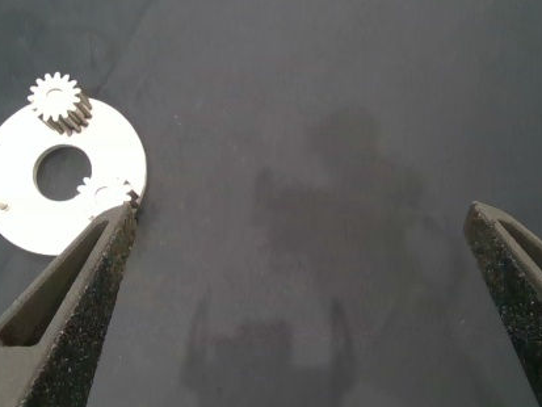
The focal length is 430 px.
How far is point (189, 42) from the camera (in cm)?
38.2
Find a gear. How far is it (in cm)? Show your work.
Position in the image: (61, 103)
Opposite edges: (39, 118), (80, 90)
Apparent size = √((80 - 39)² + (118 - 90)²) = 50 px
Actual size ≈ 3.9 cm
Depth = focal length · actual size / apparent size = 430 · 3.9 / 50 = 33.5 cm
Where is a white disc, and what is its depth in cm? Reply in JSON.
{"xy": [40, 222], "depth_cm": 34.8}
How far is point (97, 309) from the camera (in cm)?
9.7
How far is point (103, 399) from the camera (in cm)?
32.8
